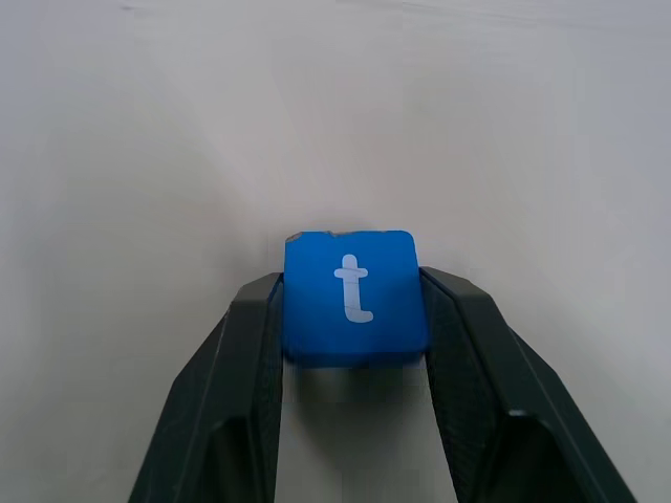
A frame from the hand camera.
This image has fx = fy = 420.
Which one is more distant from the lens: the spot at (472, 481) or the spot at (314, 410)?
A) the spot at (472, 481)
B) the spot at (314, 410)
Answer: B
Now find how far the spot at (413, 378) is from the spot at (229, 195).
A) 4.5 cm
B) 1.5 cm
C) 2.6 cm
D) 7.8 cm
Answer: D
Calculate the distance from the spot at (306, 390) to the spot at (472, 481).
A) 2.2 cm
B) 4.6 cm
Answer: B
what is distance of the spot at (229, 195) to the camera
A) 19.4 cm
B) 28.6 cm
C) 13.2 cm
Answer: C
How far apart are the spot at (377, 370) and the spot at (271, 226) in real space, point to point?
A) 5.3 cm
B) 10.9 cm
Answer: A
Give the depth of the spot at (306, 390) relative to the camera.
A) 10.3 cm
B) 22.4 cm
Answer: A
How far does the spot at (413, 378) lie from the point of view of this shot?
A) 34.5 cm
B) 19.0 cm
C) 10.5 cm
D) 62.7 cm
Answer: C
